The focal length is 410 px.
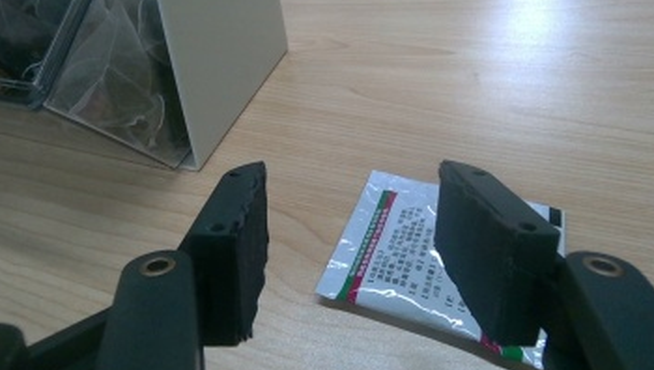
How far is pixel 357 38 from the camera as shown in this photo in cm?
29.2

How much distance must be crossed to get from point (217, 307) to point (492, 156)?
0.555ft

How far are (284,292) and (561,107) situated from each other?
0.578 ft

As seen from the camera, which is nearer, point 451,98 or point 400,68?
point 451,98

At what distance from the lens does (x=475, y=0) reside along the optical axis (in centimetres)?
31.0

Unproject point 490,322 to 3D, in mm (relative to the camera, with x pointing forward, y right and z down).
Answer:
(78, 31, 26)

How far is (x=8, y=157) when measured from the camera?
243 mm

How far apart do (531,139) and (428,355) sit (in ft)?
0.407

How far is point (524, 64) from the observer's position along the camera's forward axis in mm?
249

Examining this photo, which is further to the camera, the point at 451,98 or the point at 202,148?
the point at 451,98

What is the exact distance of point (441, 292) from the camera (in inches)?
5.96

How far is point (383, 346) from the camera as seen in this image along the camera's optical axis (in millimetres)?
150

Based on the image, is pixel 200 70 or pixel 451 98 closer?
pixel 200 70

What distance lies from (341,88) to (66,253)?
173mm

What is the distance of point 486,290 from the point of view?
0.079 m

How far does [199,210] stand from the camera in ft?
0.654

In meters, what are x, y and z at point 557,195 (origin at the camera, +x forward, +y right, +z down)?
(0.184, 0.104, 0.004)

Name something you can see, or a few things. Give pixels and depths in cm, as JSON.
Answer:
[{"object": "white side panel", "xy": [212, 38], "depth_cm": 20.4}, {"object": "small silver sachet", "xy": [419, 258], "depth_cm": 16.0}]
